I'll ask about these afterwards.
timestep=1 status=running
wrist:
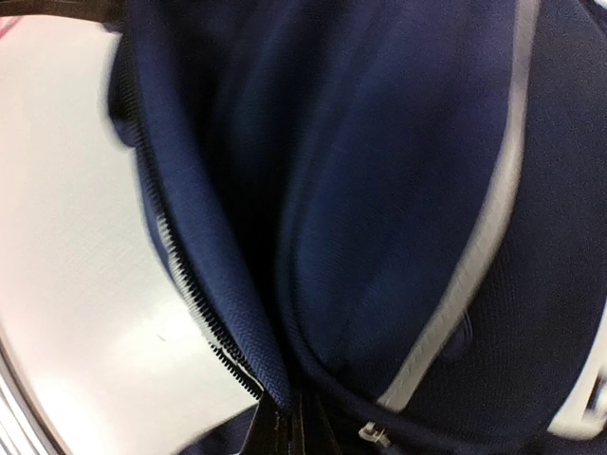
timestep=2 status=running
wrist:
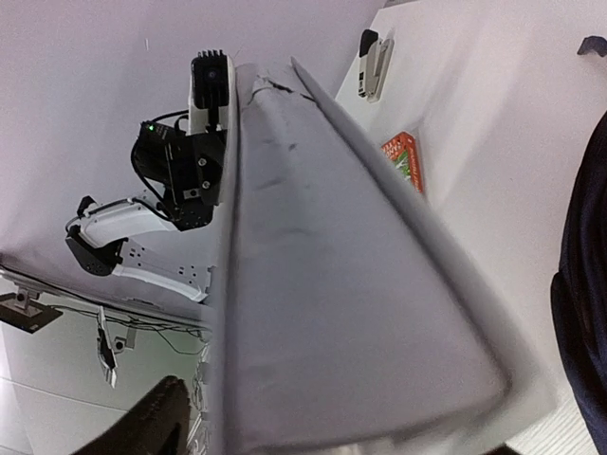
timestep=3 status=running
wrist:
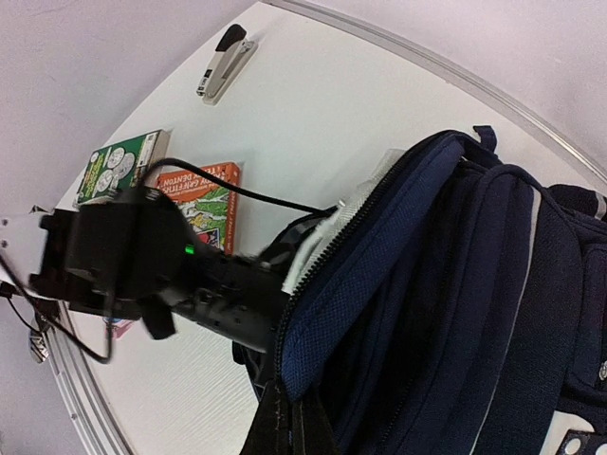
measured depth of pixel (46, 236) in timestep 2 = 687 millimetres.
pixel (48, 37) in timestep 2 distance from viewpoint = 492 millimetres.
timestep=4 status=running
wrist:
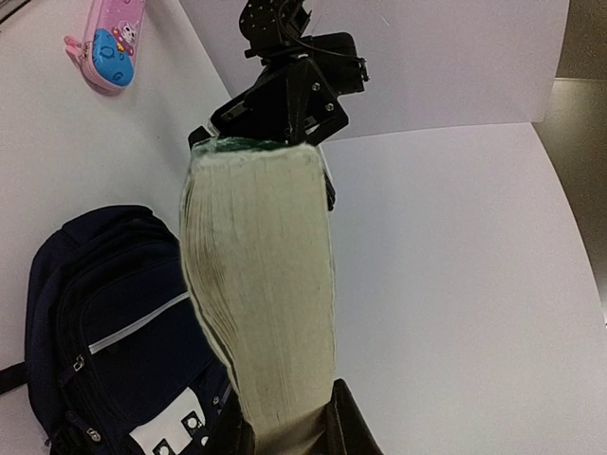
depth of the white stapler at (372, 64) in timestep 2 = 559 millimetres.
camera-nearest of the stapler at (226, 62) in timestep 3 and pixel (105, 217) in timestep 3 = Pixel (105, 217) in timestep 3.
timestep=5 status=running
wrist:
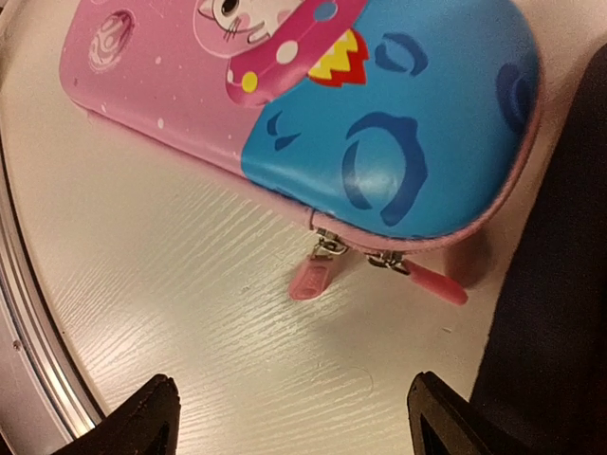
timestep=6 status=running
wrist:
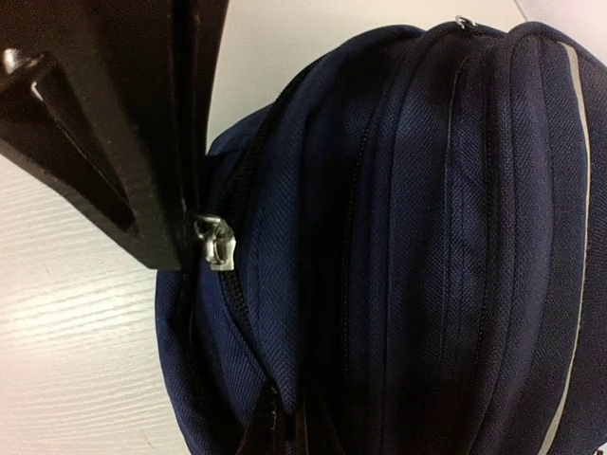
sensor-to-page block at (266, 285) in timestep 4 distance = 62 millimetres.
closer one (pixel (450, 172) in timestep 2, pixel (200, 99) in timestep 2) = Pixel (200, 99) in timestep 2.
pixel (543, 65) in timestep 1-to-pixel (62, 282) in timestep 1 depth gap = 64 millimetres.
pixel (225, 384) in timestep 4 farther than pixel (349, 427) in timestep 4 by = 400 millimetres.
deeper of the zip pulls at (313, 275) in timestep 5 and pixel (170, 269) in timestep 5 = Pixel (170, 269) in timestep 5.
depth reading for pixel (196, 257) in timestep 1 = 104 millimetres.
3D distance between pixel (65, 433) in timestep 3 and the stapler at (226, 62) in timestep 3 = 715 millimetres.
